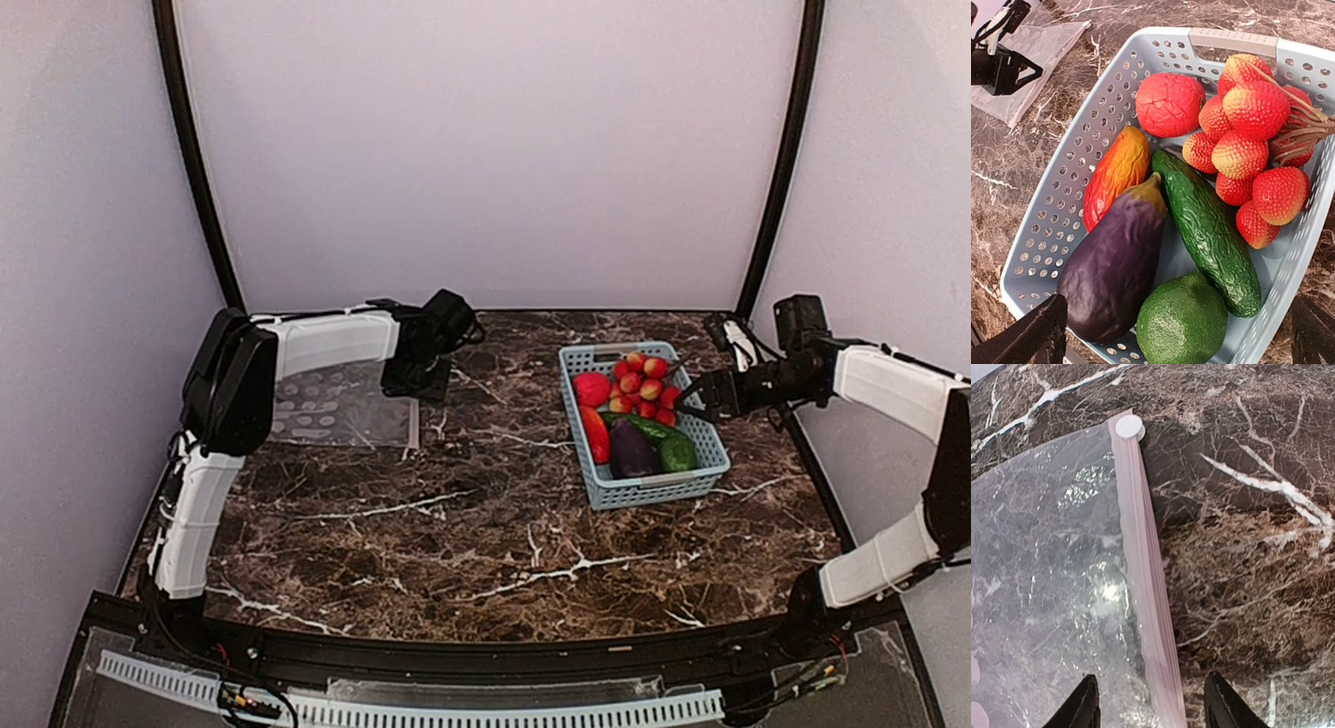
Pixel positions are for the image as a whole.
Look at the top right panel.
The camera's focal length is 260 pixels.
### Horizontal alignment with the green cucumber at (1208, 228) requires moving which way, left or right?
A. left
B. right
B.

### Horizontal alignment with the red-orange pepper at (1115, 176) requires moving which way, left or right?
A. right
B. left
B.

### Horizontal alignment with the dark purple eggplant at (1113, 274) requires moving which way, left or right?
A. left
B. right
A.

### Calculate the tool-frame translation, excluding approach, that aligns the gripper with the red tomato at (1170, 102).
A. 0.7 centimeters to the left / 5.5 centimeters down
B. 0.7 centimeters to the left / 5.5 centimeters up
B.

### fingertips to the red-orange pepper at (1115, 176), forward component along the tool axis only?
A. 22.0 centimeters
B. 14.4 centimeters
B.

